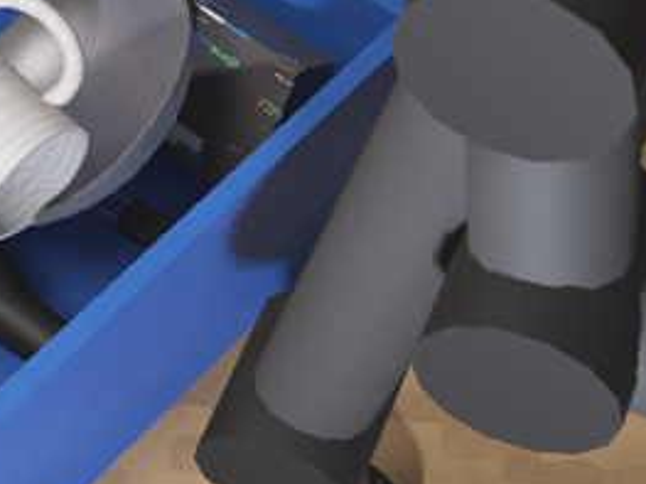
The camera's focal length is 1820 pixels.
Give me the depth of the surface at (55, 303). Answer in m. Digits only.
1.008

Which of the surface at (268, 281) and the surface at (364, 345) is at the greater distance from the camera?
surface at (268, 281)

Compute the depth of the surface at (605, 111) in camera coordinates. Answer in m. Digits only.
0.495

